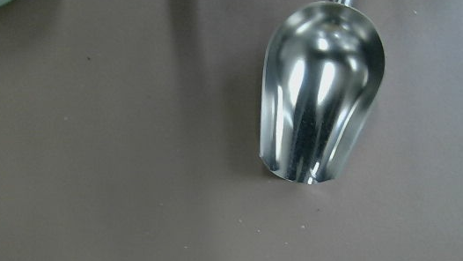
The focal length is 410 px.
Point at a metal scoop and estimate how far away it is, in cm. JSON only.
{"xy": [323, 65], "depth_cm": 34.6}
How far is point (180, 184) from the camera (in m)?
0.37
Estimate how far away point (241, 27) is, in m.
0.37
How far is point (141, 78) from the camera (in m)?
0.37
